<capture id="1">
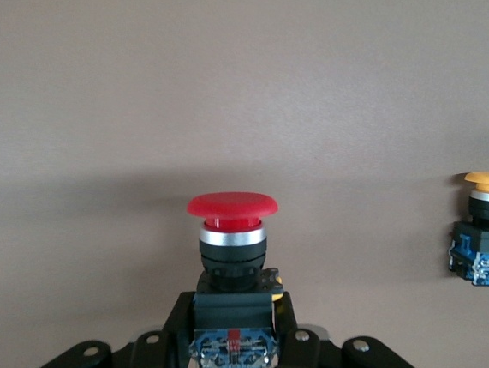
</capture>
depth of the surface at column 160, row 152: 0.24 m
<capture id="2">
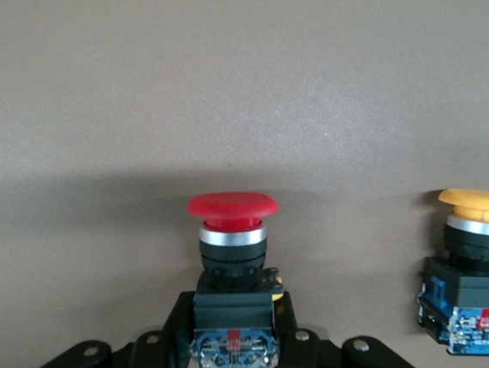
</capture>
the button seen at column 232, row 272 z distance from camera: 0.14 m
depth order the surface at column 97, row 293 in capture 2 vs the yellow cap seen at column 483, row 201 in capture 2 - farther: The surface at column 97, row 293 in capture 2
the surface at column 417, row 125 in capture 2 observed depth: 0.17 m
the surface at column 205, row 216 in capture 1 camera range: 0.14 m
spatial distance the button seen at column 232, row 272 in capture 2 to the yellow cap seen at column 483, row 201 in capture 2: 0.12 m
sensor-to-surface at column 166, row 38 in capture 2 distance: 0.17 m
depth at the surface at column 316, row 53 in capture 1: 0.23 m
